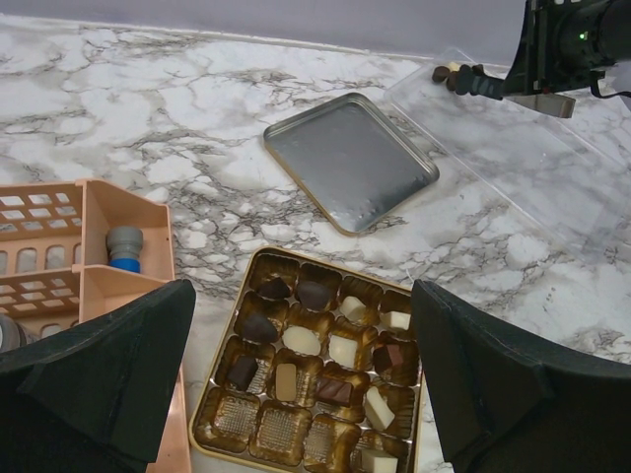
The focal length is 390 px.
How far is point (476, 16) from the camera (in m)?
0.639
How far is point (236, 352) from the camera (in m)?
0.334
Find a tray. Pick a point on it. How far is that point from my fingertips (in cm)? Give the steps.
Where the fingertips would meet: pixel (301, 290), depth: about 14.9 cm
Tray: pixel (250, 429), depth: about 33.3 cm
Ahead = object depth - fingertip depth = 33.3 - 14.9 = 18.4 cm
Right of the fingertips: about -5.2 cm
Down from the fingertips: about 14.4 cm
Distance = sqrt(ahead^2 + right^2 + down^2) = sqrt(18.4^2 + (-5.2)^2 + 14.4^2) = 23.9 cm
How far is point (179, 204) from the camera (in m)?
0.434
